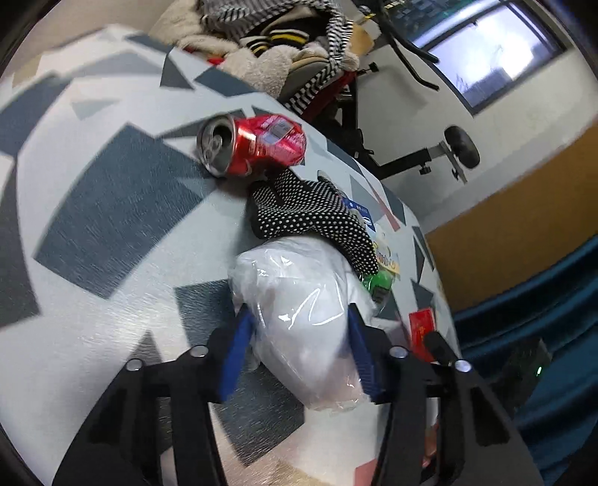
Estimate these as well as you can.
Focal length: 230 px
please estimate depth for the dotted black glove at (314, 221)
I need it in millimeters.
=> ~147 millimeters
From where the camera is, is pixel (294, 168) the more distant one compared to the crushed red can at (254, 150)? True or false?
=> true
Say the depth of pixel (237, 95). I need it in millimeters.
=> ~290 millimeters
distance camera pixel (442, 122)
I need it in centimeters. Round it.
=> ~88 centimeters
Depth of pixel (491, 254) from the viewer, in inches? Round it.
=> ~20 inches
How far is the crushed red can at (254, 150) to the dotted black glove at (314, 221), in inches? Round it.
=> ~3 inches
